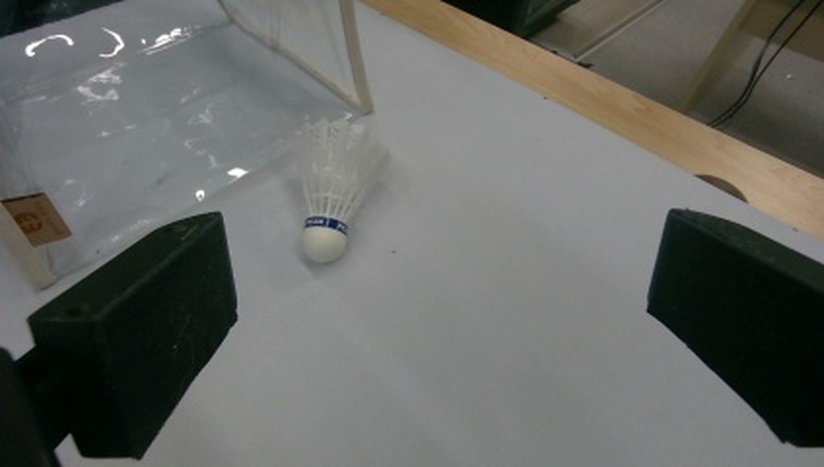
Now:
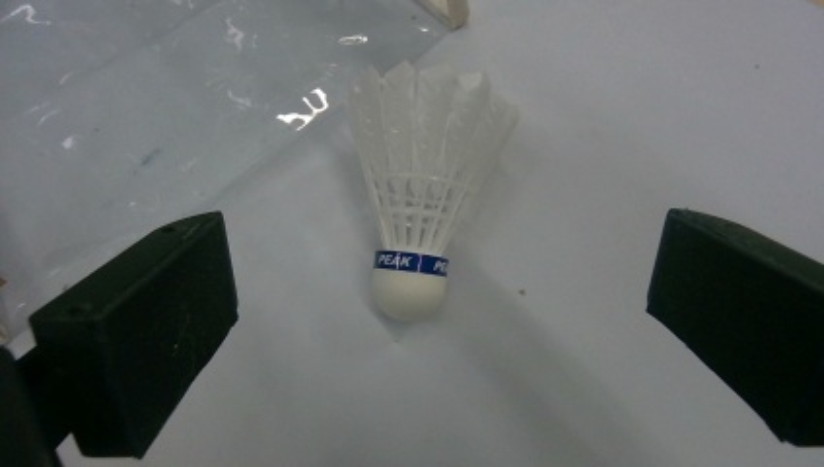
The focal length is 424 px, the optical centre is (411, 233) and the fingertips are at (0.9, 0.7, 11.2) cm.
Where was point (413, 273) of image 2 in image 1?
[325, 228]
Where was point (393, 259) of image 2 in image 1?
[314, 221]
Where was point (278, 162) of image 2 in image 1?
[247, 183]
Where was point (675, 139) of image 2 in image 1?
[491, 175]
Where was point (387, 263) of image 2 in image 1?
[311, 223]
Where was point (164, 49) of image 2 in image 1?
[173, 119]
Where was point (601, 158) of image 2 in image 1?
[447, 184]
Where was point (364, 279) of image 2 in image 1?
[298, 244]
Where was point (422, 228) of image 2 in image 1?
[332, 204]
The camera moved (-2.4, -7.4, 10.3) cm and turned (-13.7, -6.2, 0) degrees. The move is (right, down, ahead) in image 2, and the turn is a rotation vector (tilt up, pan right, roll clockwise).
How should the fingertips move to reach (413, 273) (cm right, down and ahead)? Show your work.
Same point in image 1: (325, 228)
Lens distortion: small
Without the rotation = (325, 228) rotated by (13.7, 6.2, 0) degrees = (370, 125)
Disparity in y = 125 - 273 = -148 px
Pixels from centre = 125 - 233 = -108 px
Depth = (focal length × move down - pixels from centre × move ahead) / disparity = (424 × (-7.4) - (-108) × 10.3) / (-148) = (-3137.6 - (-1112.4)) / (-148) = -2025.2 / (-148) = 13.7 cm
Right of the camera = (x - centre x) × depth / focal length = (413 - 411) × 13.7 / 424 = 0.1 cm
Down from the camera = (y - centre y) × depth / focal length = (273 - 233) × 13.7 / 424 = 1.3 cm
From the fingertips = (right, down, depth) - fingertips = (0.1, 1.3, 13.7) - (0.9, 0.7, 11.2) = (-0.8, 0.6, 2.5) cm
Would closing now pinch that exact spot? no
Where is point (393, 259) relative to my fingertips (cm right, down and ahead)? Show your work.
Same point in image 1: (314, 221)
Lens distortion: small
Without the rotation = (314, 221) rotated by (13.7, 6.2, 0) degrees = (359, 118)
Disparity in y = 118 - 259 = -141 px
Pixels from centre = 118 - 233 = -115 px
Depth = (focal length × move down - pixels from centre × move ahead) / disparity = (424 × (-7.4) - (-115) × 10.3) / (-141) = (-3137.6 - (-1184.5)) / (-141) = -1953.1 / (-141) = 13.9 cm
Right of the camera = (x - centre x) × depth / focal length = (393 - 411) × 13.9 / 424 = -0.6 cm
Down from the camera = (y - centre y) × depth / focal length = (259 - 233) × 13.9 / 424 = 0.9 cm
From the fingertips = (right, down, depth) - fingertips = (-0.6, 0.9, 13.9) - (0.9, 0.7, 11.2) = (-1.5, 0.2, 2.7) cm
Would closing now pinch that exact spot? no
